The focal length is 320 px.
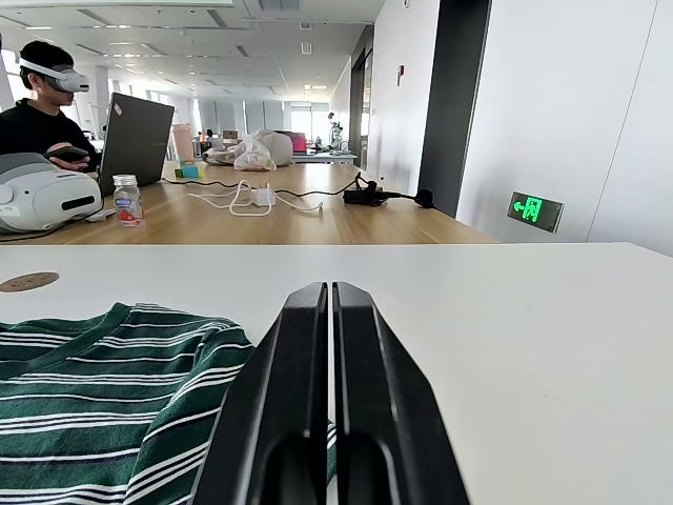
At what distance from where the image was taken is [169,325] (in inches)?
9.73

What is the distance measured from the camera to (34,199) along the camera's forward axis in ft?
1.460

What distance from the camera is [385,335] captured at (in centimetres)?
6.8

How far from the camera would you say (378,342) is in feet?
0.219

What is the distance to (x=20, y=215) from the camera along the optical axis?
0.439 meters

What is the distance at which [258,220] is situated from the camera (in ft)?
1.996

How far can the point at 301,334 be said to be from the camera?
6.9 cm

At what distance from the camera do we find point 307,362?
6.3cm

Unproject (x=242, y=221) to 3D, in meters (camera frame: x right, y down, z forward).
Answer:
(-0.174, -0.092, 0.596)

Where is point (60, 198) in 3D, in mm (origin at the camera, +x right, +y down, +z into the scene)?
(-413, -109, 478)

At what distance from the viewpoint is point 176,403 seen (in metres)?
0.162

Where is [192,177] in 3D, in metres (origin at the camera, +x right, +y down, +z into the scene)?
(-0.525, -0.345, 1.179)

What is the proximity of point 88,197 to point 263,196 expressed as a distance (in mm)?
326
